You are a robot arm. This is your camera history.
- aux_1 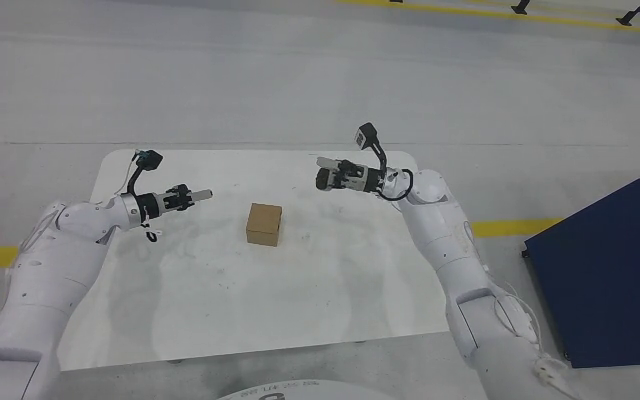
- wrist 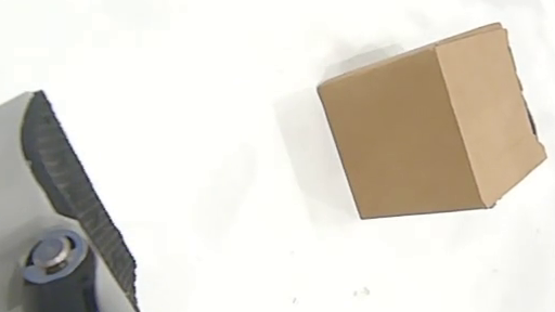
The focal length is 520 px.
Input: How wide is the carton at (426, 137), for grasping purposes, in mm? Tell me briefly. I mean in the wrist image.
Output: Somewhere near 111 millimeters.
